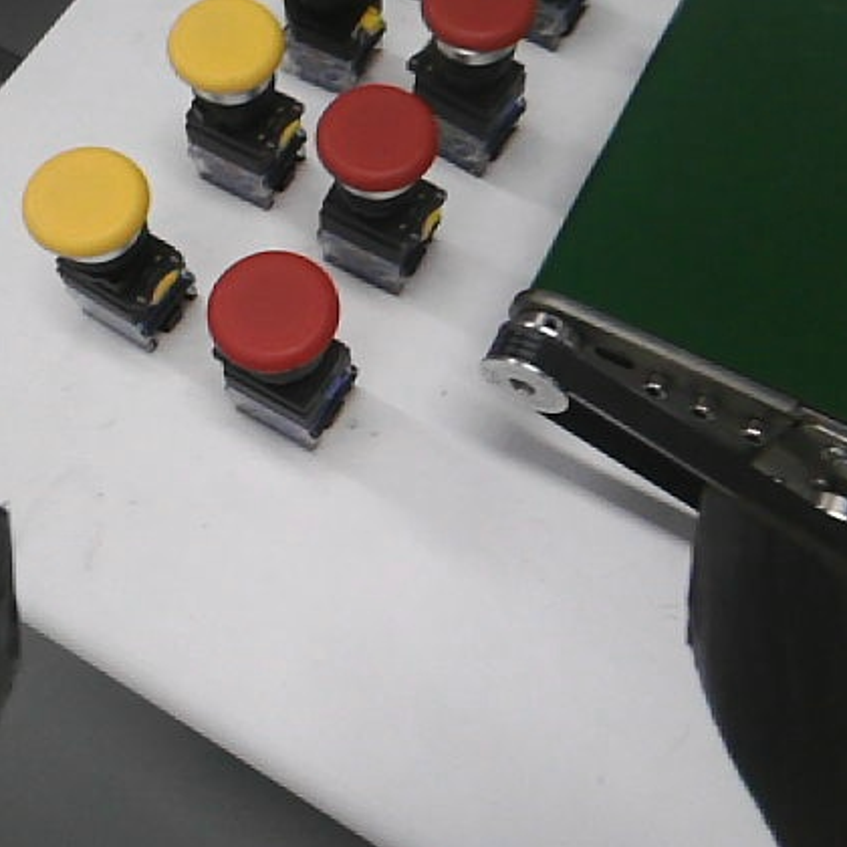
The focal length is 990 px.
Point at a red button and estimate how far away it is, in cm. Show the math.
Position in the image: (273, 305)
Edge pixels: (208, 312), (337, 312)
Size in the image = 337 - 208 = 129 px
Real size ~ 3.7 cm
Distance from the camera = focal length * real size / size in the image = 990 * 3.7 / 129 = 28.4 cm
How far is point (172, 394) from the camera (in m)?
0.35
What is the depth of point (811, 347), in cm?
27.6
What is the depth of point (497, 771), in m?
0.30
